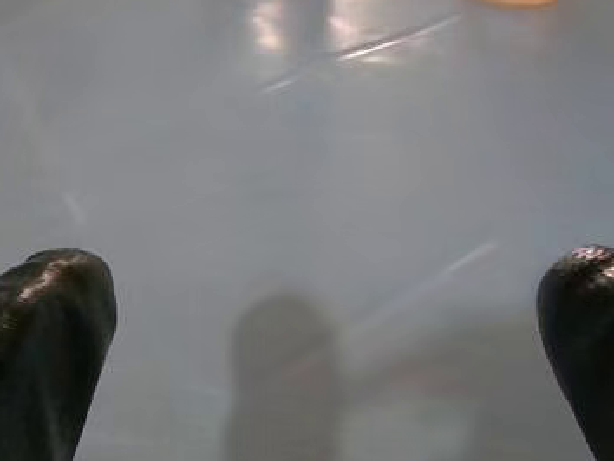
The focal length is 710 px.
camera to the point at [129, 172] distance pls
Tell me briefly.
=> About 23.3 centimeters from the camera.
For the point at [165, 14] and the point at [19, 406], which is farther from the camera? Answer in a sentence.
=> It's the point at [165, 14].
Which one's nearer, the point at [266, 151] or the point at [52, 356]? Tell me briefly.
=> Going with the point at [52, 356].
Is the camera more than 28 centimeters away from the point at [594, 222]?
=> no
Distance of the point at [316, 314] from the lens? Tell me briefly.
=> Maybe 18.3 centimeters.
